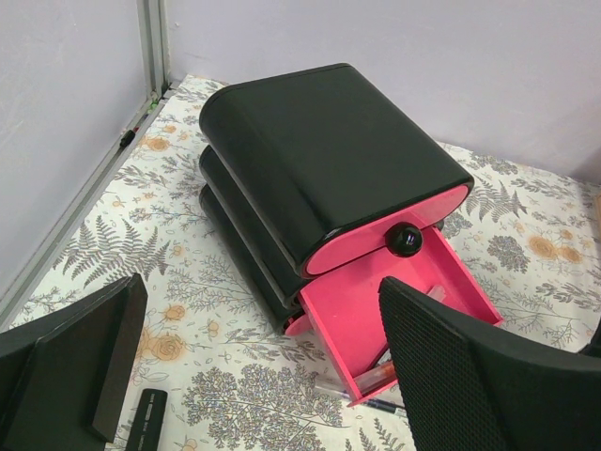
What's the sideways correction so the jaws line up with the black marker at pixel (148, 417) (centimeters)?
10.3 centimetres to the left.
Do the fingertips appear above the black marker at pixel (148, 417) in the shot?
Yes.
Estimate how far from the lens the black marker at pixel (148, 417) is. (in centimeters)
~36.1 centimetres.
